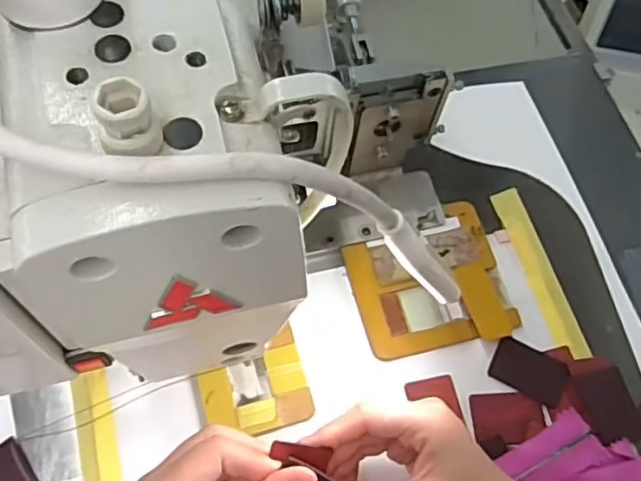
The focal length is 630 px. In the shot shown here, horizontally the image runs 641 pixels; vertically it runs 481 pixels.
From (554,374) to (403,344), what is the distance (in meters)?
0.110

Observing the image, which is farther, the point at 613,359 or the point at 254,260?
the point at 613,359

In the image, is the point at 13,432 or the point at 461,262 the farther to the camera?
the point at 461,262

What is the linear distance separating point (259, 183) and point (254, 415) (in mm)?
252

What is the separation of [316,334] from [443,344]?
0.091 meters

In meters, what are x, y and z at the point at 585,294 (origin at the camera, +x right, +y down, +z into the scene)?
(0.204, 0.042, 0.483)

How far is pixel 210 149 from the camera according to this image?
0.208 m

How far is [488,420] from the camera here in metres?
0.433

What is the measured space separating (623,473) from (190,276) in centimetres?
34.4

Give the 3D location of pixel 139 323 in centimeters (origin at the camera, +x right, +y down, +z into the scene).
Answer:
(-7.1, 3.2, 24.5)

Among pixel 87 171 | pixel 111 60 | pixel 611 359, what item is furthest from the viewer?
pixel 611 359

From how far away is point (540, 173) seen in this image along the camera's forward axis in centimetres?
53.8

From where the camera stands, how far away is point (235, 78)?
224 mm

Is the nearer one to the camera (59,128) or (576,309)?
(59,128)

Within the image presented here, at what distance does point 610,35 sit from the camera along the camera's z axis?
688 millimetres

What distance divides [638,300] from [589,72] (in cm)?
22.9

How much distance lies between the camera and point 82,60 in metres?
0.221

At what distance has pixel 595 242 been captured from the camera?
50.1cm

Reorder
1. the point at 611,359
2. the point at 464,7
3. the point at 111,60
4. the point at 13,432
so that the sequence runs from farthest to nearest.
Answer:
the point at 464,7 → the point at 611,359 → the point at 13,432 → the point at 111,60

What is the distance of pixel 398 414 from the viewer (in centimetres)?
33.9

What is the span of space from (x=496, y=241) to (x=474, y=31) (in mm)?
241

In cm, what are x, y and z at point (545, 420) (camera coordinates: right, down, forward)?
(15.6, 12.5, 43.6)

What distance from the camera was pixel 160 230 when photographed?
0.676 ft
